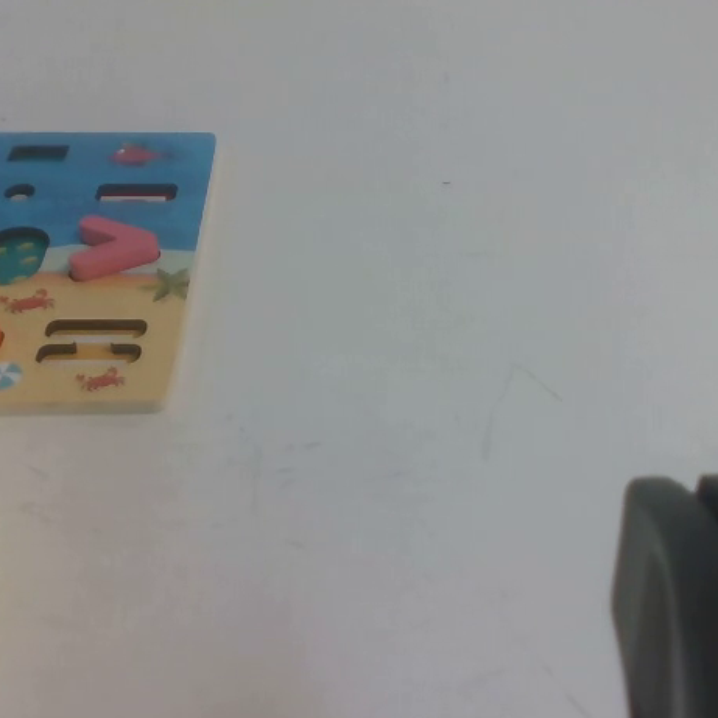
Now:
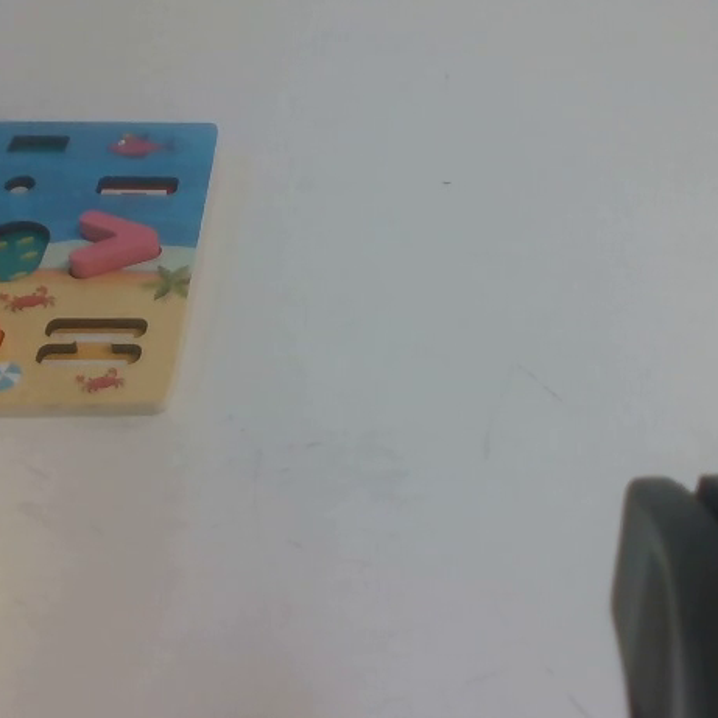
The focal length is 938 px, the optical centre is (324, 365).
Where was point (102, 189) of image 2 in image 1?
[101, 195]
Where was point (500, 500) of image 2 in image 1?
[500, 494]
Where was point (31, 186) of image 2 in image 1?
[31, 193]
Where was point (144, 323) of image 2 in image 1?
[143, 324]
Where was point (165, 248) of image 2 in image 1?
[164, 251]
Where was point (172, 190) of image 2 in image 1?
[170, 197]
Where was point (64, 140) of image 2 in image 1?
[64, 150]
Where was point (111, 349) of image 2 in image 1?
[110, 349]
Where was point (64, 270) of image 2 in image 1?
[64, 273]
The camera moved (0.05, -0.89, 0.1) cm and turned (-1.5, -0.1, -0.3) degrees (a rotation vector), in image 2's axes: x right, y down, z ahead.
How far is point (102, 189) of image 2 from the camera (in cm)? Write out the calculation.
Match in image 1: (101, 195)
Lens distortion: small
Without the rotation = (101, 195) rotated by (1.5, 0.1, 0.3) degrees = (103, 168)
Disparity in y = 168 - 189 = -21 px
Pixels from centre = 168 - 365 = -197 px
Depth = (focal length * move down - pixels from centre * move ahead) / disparity = (938 * (-0.89) - (-197) * 0.1) / (-21) = (-834.82 - (-19.7)) / (-21) = -815.12 / (-21) = 38.8 cm
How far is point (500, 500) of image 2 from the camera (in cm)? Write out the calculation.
Match in image 1: (500, 494)
Lens distortion: small
Without the rotation = (500, 494) rotated by (1.5, 0.1, 0.3) degrees = (501, 470)
Disparity in y = 470 - 500 = -30 px
Pixels from centre = 470 - 365 = 105 px
Depth = (focal length * move down - pixels from centre * move ahead) / disparity = (938 * (-0.89) - 105 * 0.1) / (-30) = (-834.82 - 10.5) / (-30) = -845.32 / (-30) = 28.2 cm
